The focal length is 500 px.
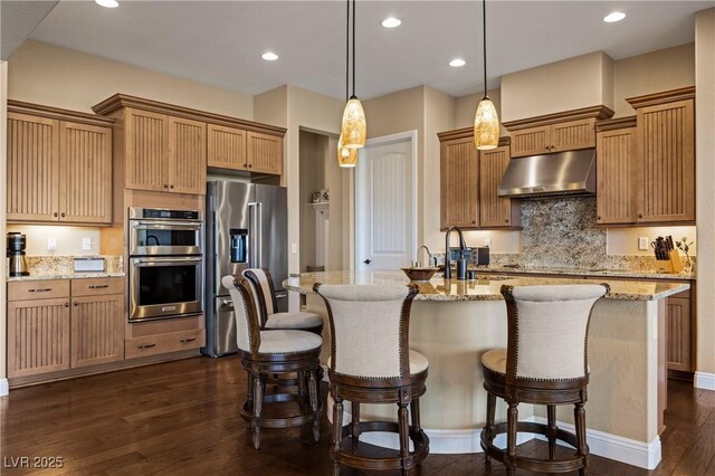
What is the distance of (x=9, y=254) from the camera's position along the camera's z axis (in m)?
4.19

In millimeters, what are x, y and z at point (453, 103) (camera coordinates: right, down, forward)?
(1221, -1721, 6348)

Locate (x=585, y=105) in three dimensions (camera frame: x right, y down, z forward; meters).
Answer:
(2.28, -1.32, 4.95)

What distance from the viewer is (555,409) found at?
108 inches

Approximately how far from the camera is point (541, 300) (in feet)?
6.95

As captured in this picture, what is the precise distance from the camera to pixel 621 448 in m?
2.58

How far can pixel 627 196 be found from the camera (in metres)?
4.63

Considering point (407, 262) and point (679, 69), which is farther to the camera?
point (407, 262)

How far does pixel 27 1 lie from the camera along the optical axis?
2.74 m

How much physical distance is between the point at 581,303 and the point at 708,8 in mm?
3339

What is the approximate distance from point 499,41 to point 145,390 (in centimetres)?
430

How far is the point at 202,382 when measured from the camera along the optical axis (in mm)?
4082

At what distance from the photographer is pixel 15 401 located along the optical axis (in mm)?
3619

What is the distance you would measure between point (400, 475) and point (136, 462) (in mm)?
1375

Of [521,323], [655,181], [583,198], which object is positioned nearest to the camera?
[521,323]

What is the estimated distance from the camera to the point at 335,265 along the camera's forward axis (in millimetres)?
6805

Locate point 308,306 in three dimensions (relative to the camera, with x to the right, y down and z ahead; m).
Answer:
(-0.37, 0.52, 3.75)

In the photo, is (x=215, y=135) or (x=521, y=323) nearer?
(x=521, y=323)

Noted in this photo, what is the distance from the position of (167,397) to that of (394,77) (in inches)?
157

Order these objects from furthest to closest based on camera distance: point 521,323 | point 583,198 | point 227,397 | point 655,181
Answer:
point 583,198 → point 655,181 → point 227,397 → point 521,323

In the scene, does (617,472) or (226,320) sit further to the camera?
(226,320)

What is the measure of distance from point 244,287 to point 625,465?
2.17 meters

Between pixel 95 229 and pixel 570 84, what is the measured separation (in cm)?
498
